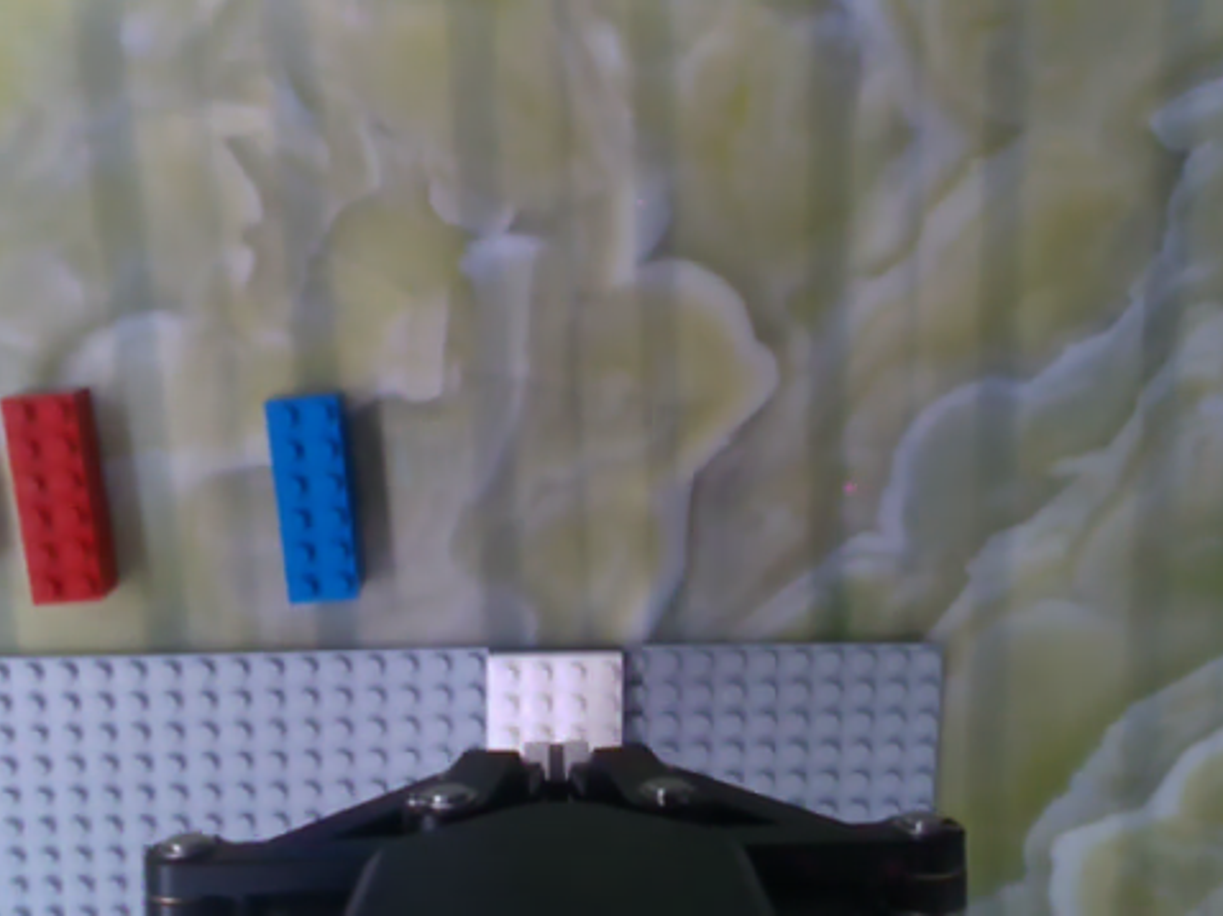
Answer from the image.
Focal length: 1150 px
> Rotate this picture by 180°. Which side is the red block at (49, 428) on relative to the blue block at (305, 418), left or right?
Right.
> To switch this shot from landscape to portrait, suppose you rotate it a quarter turn to the left, counterclockwise. Would the red block at (49, 428) then sit below or above the blue block at (305, 418)?
Below.
